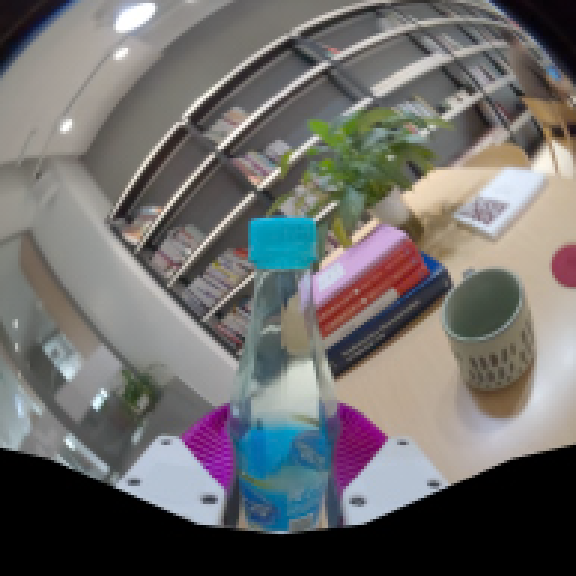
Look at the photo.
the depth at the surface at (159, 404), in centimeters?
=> 187.2 centimeters
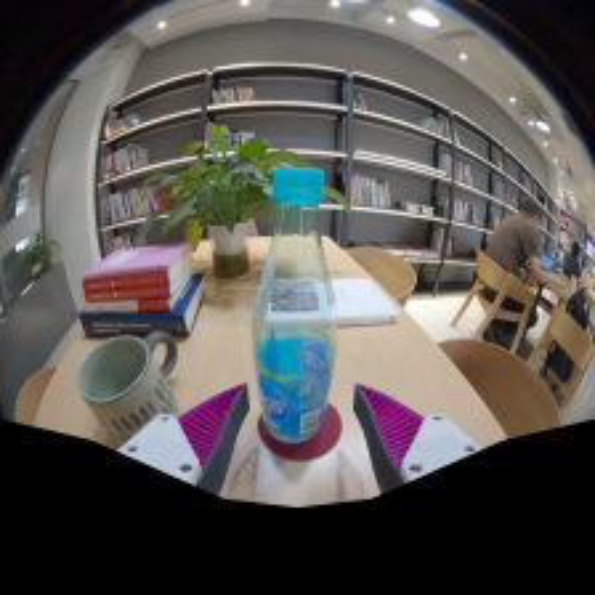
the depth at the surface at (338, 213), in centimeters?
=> 182.8 centimeters
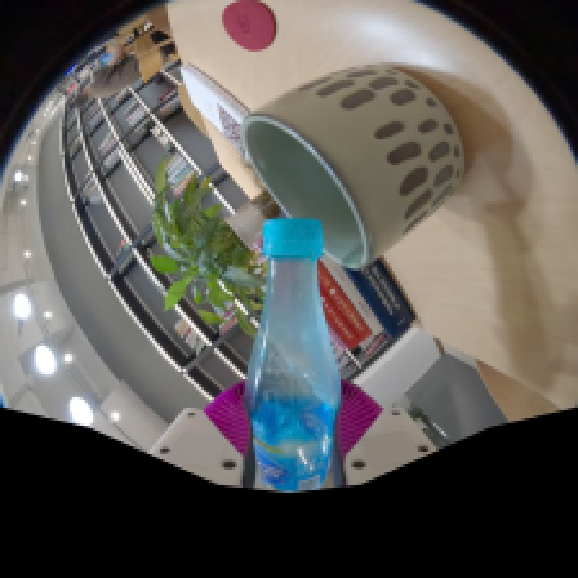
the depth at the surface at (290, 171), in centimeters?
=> 13.2 centimeters
